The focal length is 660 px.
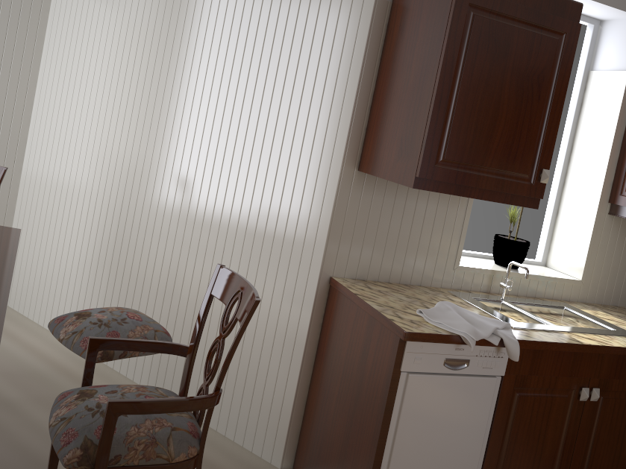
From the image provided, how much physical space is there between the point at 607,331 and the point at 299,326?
1241mm

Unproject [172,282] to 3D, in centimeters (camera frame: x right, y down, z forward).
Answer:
(-67, 23, 317)

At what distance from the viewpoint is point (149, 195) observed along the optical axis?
10.7ft

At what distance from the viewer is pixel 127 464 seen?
166 cm

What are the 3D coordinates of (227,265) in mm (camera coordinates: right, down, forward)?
(-383, 138, 2972)

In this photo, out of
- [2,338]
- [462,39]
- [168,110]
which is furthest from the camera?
[2,338]

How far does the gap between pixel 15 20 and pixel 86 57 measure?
0.56 metres

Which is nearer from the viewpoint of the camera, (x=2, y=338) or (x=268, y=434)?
(x=268, y=434)

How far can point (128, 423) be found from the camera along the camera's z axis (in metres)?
1.70

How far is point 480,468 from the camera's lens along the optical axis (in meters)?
2.44

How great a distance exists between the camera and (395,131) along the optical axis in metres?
2.40

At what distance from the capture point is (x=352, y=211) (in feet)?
8.80

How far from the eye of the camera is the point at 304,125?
107 inches

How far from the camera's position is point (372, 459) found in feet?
7.45

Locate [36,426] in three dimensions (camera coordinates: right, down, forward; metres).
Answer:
(-1.12, 0.77, 2.76)

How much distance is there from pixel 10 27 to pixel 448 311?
296 centimetres

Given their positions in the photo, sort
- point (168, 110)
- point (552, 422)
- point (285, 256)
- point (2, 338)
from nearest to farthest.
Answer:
point (552, 422), point (285, 256), point (168, 110), point (2, 338)

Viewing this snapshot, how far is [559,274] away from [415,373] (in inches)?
54.2

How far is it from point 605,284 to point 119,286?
7.95ft

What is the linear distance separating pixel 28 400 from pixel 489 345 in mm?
1976

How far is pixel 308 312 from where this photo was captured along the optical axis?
2.72 meters

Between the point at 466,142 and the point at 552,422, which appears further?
the point at 552,422

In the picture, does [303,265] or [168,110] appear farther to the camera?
[168,110]
